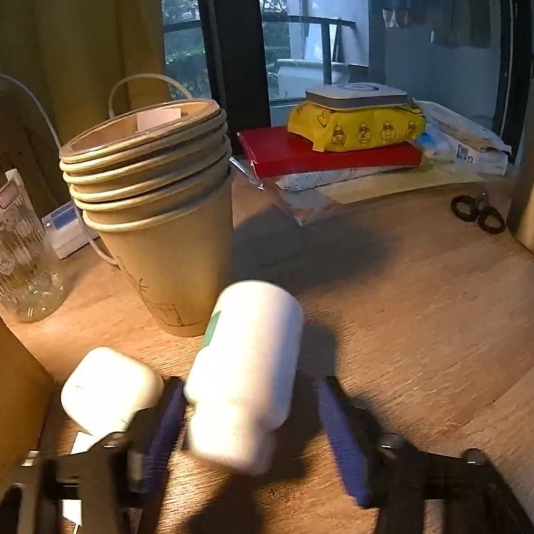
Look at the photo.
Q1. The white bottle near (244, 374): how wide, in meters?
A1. 0.040 meters.

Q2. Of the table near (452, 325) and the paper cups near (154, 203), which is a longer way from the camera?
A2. The table.

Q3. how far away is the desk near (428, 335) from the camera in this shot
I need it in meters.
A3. 0.148 meters.

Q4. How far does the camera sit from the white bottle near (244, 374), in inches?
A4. 4.0 inches.

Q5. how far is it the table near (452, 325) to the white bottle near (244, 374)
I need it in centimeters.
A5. 13.1 centimeters.

